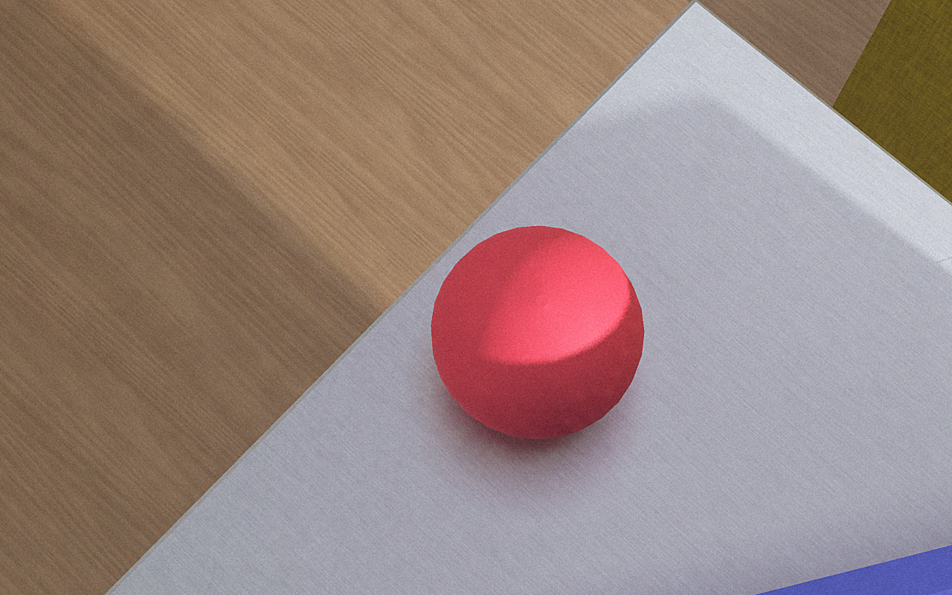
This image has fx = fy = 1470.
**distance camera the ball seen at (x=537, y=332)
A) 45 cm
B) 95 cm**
A

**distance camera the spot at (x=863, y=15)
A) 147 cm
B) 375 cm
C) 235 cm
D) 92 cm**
A

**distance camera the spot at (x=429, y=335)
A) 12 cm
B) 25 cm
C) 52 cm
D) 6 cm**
C

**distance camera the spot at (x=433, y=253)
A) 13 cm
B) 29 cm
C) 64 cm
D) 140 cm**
D

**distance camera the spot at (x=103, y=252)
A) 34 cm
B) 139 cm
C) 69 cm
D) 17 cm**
B

